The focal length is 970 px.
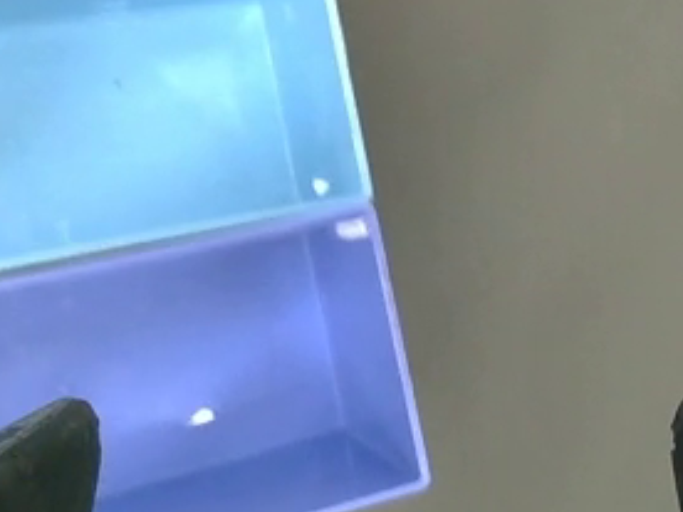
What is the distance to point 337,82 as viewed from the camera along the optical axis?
0.25 m

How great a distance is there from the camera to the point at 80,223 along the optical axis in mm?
294

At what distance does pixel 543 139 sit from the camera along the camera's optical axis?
0.33 meters

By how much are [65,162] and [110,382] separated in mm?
67

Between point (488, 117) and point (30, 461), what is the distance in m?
0.24

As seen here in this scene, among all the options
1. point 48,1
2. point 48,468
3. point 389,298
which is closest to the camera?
point 48,468

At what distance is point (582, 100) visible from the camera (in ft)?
1.11

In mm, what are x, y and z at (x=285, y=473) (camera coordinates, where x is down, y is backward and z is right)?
(63, -278, -16)

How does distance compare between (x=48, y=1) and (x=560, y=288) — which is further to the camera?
(x=560, y=288)

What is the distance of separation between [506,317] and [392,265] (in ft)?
0.14

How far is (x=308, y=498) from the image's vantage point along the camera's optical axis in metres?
0.25

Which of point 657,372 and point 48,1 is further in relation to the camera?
point 657,372

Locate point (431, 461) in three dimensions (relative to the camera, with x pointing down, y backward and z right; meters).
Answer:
(0.068, -0.318, 0.030)

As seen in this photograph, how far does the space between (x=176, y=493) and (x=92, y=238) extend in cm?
7.9

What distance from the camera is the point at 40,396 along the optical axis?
289 millimetres

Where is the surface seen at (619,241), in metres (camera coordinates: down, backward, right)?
(-0.005, -0.339, 0.099)

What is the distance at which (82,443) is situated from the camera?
0.474 feet

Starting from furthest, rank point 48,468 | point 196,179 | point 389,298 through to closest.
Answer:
point 196,179 > point 389,298 > point 48,468

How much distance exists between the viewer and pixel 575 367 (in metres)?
0.33

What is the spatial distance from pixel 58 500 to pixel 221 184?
0.588 ft

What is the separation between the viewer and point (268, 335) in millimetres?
306

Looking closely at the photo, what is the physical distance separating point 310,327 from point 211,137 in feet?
0.22

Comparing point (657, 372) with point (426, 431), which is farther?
point (657, 372)
